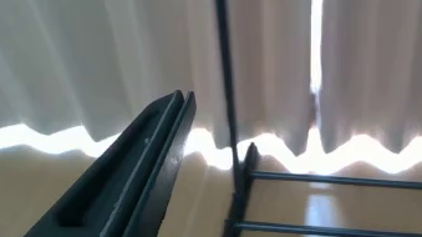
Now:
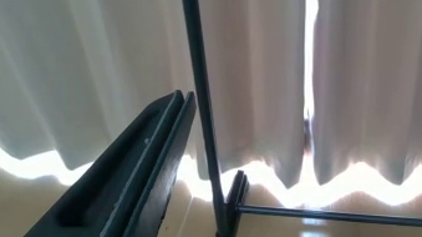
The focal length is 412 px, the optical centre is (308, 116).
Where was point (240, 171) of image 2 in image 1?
[252, 143]
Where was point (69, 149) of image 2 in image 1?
[95, 123]
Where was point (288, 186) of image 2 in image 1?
[296, 154]
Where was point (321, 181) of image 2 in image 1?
[327, 150]
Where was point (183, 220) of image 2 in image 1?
[202, 183]
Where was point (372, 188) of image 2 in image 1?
[373, 158]
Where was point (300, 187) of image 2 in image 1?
[307, 155]
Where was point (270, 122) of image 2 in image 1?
[280, 96]
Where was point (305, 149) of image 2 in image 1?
[312, 122]
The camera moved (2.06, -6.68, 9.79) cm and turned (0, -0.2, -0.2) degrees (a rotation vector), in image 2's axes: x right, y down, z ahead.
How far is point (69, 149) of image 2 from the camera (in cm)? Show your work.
Match in image 1: (95, 123)
Lens distortion: small
Corrected for the turn = (95, 123) rotated by (0, 0.2, 0.2) degrees = (97, 122)
Shift in x = 97 - 69 = 28 px
Pixels from centre = 97 - 308 = -211 px
Depth = (focal length * move right - pixels from centre * move ahead) / shift = (412 * 2.06 - (-211) * 9.79) / 28 = (848.72 - (-2065.69)) / 28 = 2914.41 / 28 = 104.1 cm
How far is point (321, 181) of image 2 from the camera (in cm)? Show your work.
Match in image 1: (327, 150)
Lens distortion: small
Corrected for the turn = (327, 150) rotated by (0, 0.2, 0.2) degrees = (328, 150)
Shift in y = 150 - 181 = -31 px
Pixels from centre = 150 - 116 = 34 px
Depth = (focal length * move down - pixels from centre * move ahead) / shift = (412 * (-6.68) - 34 * 9.79) / (-31) = (-2752.16 - 332.86) / (-31) = -3085.02 / (-31) = 99.5 cm
